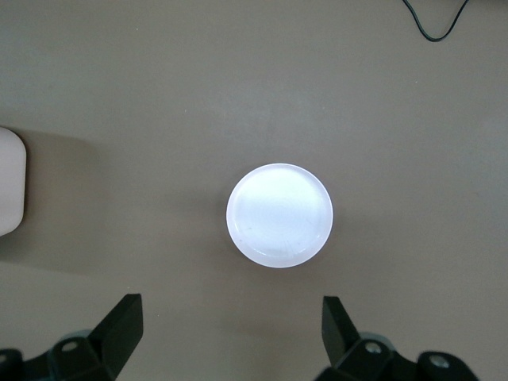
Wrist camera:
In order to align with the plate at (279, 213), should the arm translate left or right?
right
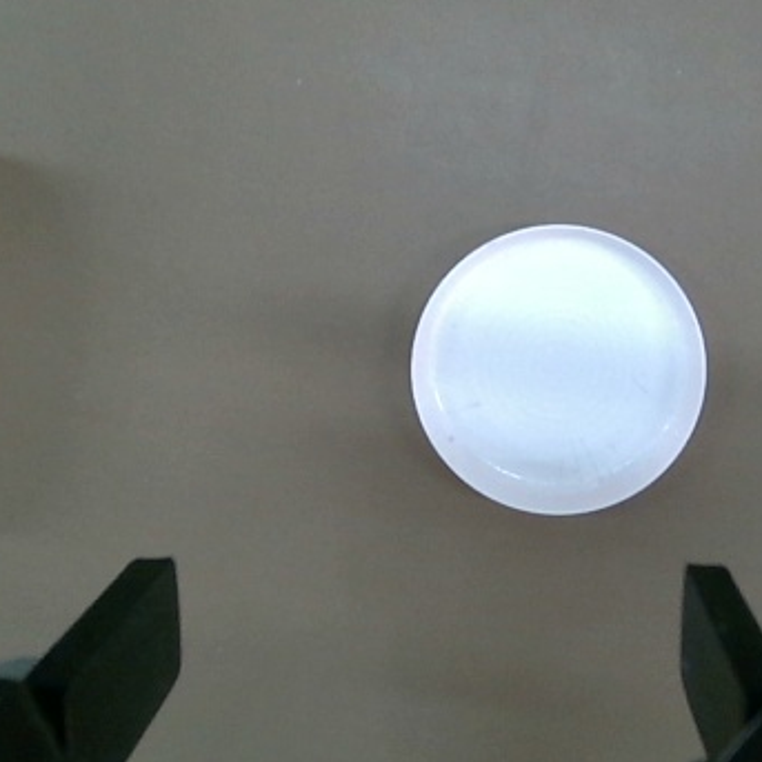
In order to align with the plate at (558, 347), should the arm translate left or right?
right
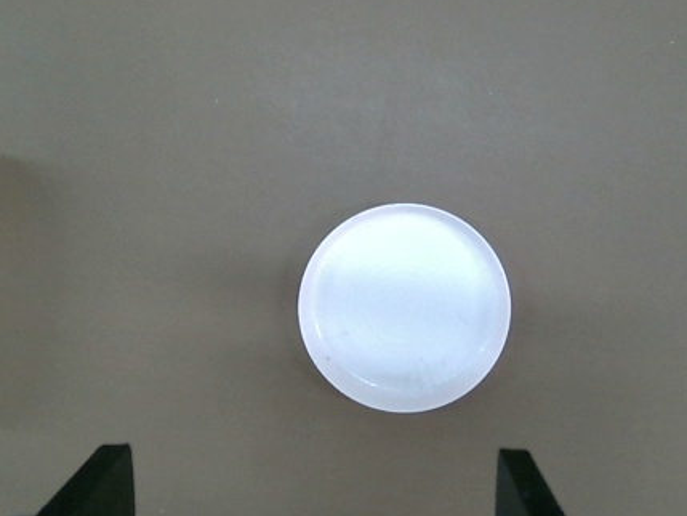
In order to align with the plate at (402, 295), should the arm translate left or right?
right
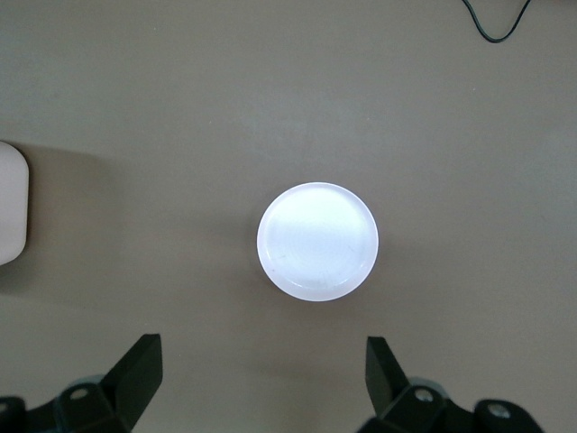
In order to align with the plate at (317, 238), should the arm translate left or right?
right
